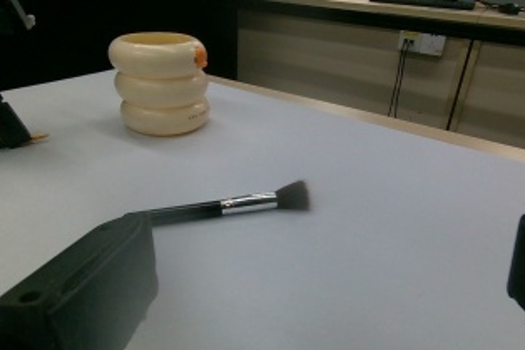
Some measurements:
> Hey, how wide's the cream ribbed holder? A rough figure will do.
98 mm.
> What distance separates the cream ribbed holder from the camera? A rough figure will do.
367 mm.
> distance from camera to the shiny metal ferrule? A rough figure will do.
298 mm.
